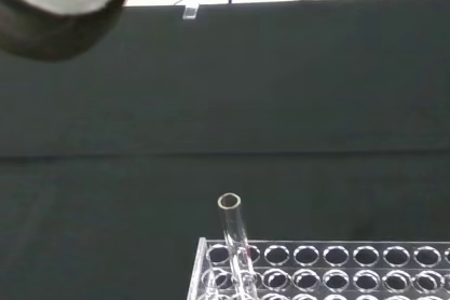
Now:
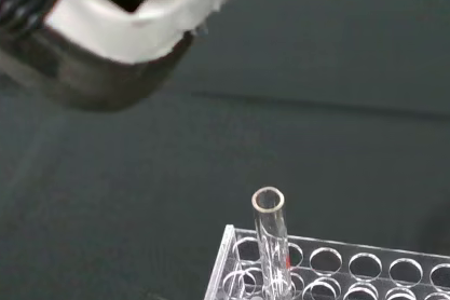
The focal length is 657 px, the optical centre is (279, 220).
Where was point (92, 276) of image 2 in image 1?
[94, 299]
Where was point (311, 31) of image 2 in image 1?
[249, 101]
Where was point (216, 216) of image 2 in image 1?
[189, 244]
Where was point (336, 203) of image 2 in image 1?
[282, 224]
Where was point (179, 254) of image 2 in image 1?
[163, 274]
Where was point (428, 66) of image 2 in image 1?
[344, 117]
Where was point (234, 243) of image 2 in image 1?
[207, 251]
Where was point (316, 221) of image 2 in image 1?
[269, 238]
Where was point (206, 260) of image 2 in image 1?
[185, 276]
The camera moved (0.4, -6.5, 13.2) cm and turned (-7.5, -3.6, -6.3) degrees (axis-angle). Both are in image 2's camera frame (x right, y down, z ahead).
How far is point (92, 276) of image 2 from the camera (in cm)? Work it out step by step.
In image 1: (94, 299)
Lens distortion: small
Corrected for the turn = (94, 299) rotated by (7.5, 3.6, 6.3) degrees = (136, 194)
Shift in y = 194 - 276 = -82 px
Pixels from centre = 194 - 220 = -26 px
Depth = (focal length * move down - pixels from centre * move ahead) / shift = (657 * (-6.5) - (-26) * 13.2) / (-82) = (-4270.5 - (-343.2)) / (-82) = -3927.3 / (-82) = 47.9 cm
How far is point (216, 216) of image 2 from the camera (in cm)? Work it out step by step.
In image 1: (189, 244)
Lens distortion: small
Corrected for the turn = (189, 244) rotated by (7.5, 3.6, 6.3) degrees = (233, 150)
Shift in y = 150 - 216 = -66 px
Pixels from centre = 150 - 220 = -70 px
Depth = (focal length * move down - pixels from centre * move ahead) / shift = (657 * (-6.5) - (-70) * 13.2) / (-66) = (-4270.5 - (-924)) / (-66) = -3346.5 / (-66) = 50.7 cm
